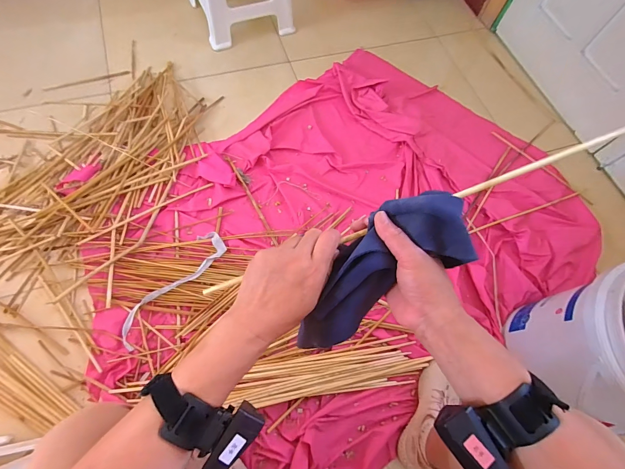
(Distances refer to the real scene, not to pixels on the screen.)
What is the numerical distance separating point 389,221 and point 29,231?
903mm

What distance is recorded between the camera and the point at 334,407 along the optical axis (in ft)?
2.255

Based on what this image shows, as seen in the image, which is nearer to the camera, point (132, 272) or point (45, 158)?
point (132, 272)

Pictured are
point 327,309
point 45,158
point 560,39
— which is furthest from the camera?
point 560,39

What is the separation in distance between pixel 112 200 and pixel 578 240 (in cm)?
123.8

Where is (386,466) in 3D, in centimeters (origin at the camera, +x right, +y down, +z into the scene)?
(15.8, 49.2, 67.2)

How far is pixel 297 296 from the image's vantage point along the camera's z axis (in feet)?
0.995

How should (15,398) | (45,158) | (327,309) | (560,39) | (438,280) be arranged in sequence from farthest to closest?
1. (560,39)
2. (45,158)
3. (15,398)
4. (327,309)
5. (438,280)

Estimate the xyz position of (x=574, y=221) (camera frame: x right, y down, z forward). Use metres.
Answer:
(0.713, -0.036, 0.863)

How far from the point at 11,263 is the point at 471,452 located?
102.2cm

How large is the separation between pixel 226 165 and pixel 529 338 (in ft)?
2.787

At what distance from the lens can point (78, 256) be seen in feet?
2.595

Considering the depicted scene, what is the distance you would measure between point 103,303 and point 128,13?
1054mm

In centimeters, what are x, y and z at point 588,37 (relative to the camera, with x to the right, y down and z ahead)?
(82.7, -59.1, 94.9)

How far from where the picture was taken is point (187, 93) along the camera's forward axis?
3.296 feet

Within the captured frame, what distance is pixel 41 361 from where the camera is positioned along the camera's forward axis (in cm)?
69.9

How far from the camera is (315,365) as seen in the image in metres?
0.712

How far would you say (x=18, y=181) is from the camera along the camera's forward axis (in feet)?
2.778

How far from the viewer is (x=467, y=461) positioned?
0.864 ft

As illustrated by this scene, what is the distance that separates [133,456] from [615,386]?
65.1cm

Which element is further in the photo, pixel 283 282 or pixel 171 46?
pixel 171 46

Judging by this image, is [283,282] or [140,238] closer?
[283,282]

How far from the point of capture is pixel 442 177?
0.935m
